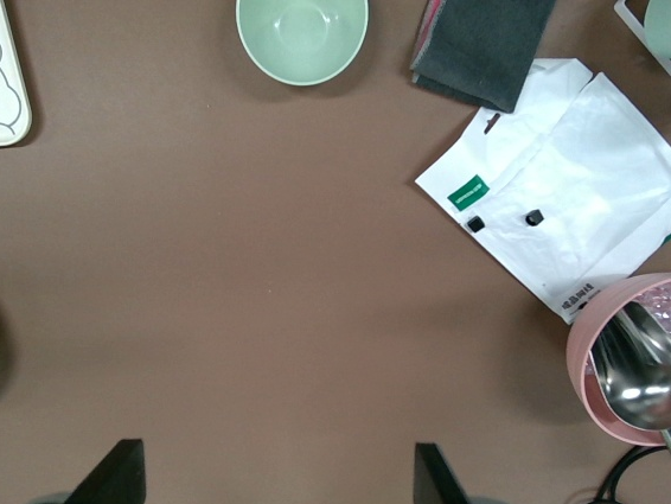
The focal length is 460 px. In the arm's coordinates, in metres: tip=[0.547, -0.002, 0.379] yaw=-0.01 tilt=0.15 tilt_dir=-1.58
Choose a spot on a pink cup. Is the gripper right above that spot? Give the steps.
Pink cup: at (609, 301)
Going straight down, the gripper lands at: (300, 252)
Gap right in the picture ≈ 0.323 m
Gap up in the picture ≈ -0.044 m
Picture right, in the arm's axes = (cos(yaw), sin(yaw)) = (cos(-0.01), sin(-0.01)) = (1.000, -0.010)
Picture up, in the arm's axes = (-sin(yaw), cos(yaw)) = (0.010, 1.000)
Move = gap right × picture right + gap up × picture up = 0.323 × (1.000, -0.010) + (-0.044) × (0.010, 1.000) = (0.323, -0.047) m
Goal = tip + move = (0.547, -0.002) + (0.323, -0.047) = (0.870, -0.049) m
Distance to move = √(0.323² + (-0.047)²) = 0.326 m
Lined up (within 0.02 m)? 0.326 ≥ 0.02, so no
